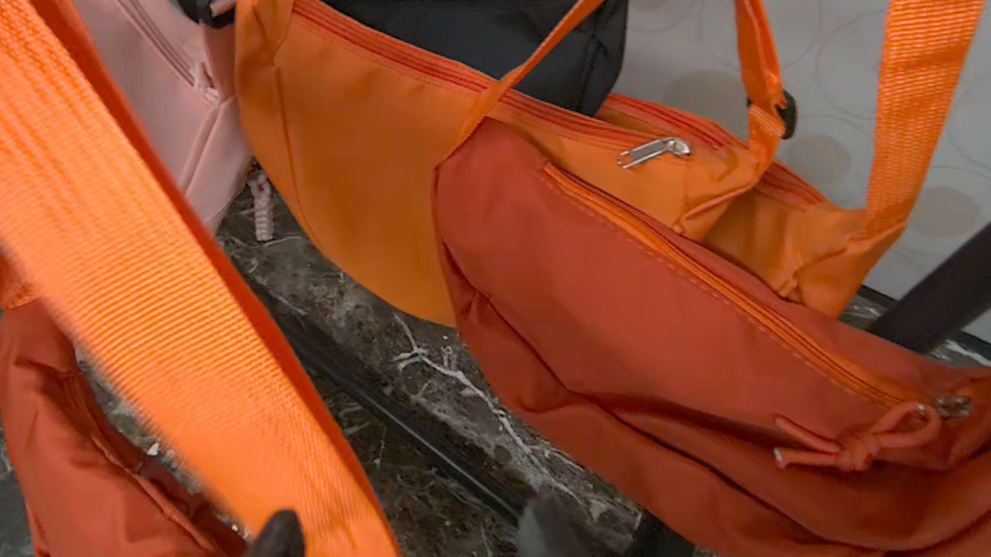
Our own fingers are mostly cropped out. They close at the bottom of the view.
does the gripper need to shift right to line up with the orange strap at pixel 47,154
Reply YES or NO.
NO

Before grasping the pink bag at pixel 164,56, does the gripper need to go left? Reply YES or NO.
YES

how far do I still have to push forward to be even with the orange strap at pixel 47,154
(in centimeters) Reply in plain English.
Measured along the approach axis, the fingertips are short of the orange strap at pixel 47,154 by 6.8 centimetres.

